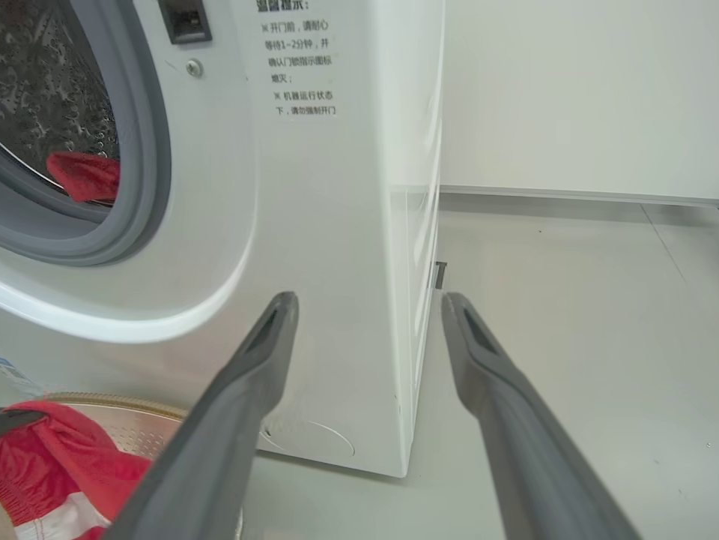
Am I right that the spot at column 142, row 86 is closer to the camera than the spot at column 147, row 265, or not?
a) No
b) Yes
b)
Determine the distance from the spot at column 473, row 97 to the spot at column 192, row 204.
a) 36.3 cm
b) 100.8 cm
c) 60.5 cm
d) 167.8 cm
c)
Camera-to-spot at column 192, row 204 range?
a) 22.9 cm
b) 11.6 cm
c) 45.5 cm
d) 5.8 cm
a)
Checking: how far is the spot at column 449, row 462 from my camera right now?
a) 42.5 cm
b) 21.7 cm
a)
